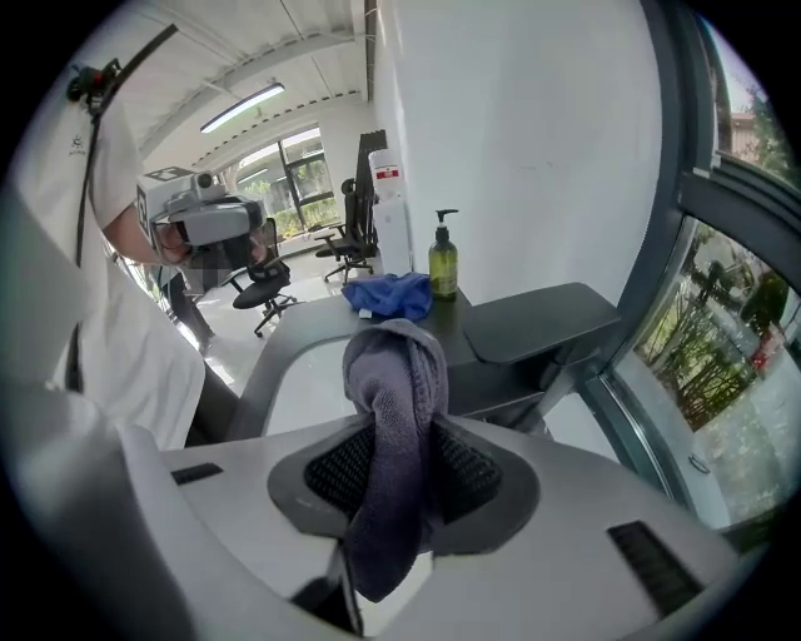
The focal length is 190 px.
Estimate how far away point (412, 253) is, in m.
1.82
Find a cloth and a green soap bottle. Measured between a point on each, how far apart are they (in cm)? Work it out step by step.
Cloth: at (388, 294), depth ≈ 39.0 cm
Green soap bottle: at (443, 257), depth ≈ 35.3 cm
Difference in the image plane ≈ 13.0 cm
Depth difference = 39.0 - 35.3 = 3.7 cm
Total distance = √(difference in the image plane² + depth difference²) = √(13.0² + 3.7²) = 13.5 cm
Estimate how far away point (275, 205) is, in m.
3.31
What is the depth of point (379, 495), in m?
0.09
